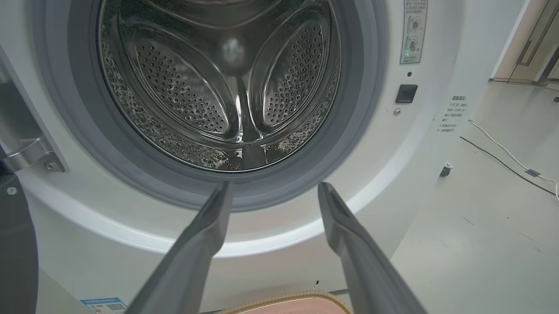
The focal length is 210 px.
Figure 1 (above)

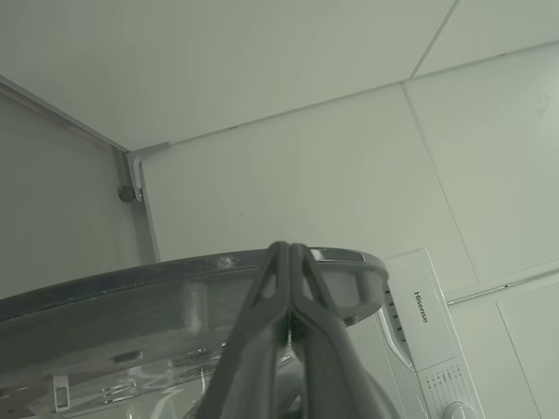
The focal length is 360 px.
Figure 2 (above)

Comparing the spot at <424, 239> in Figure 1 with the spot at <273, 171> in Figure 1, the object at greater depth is the spot at <424, 239> in Figure 1.
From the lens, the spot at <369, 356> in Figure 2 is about 0.56m away.
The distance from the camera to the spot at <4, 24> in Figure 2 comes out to 0.66m.
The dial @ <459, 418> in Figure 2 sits 0.52m from the camera.
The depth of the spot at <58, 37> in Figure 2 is 0.72m.
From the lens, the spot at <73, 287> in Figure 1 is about 0.31m away.
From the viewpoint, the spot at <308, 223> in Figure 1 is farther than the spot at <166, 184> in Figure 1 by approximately 0.07m.
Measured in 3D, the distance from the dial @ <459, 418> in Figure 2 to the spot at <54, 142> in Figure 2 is 1.21m.
